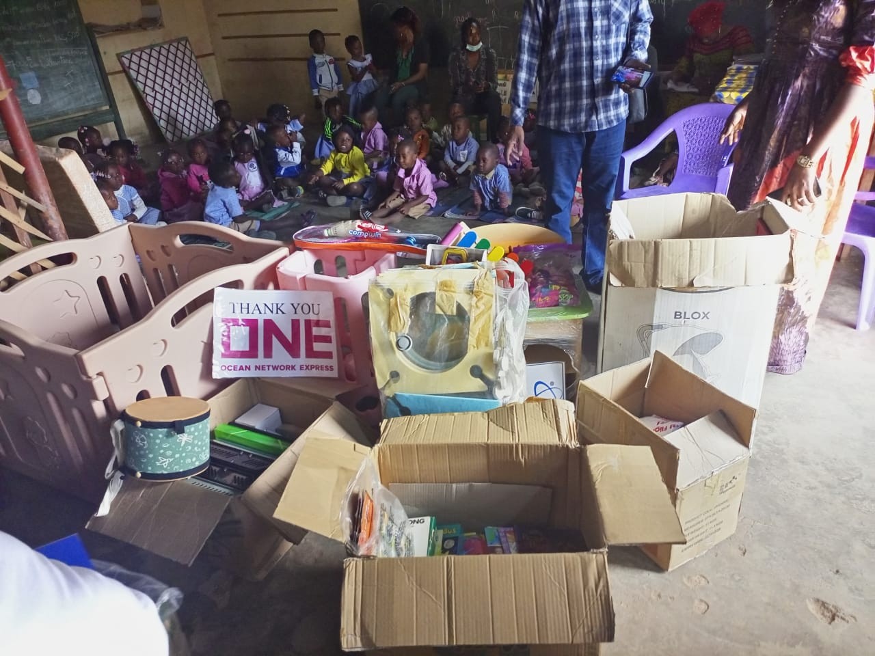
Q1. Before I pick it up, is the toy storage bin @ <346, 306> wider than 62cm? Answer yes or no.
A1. no

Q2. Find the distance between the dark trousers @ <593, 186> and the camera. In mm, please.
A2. 3668mm

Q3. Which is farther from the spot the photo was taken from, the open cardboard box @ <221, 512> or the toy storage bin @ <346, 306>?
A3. the toy storage bin

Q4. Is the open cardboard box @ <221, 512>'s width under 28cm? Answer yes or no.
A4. no

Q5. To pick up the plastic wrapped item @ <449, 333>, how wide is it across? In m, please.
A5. 0.421m

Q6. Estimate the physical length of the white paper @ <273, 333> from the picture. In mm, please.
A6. 404mm

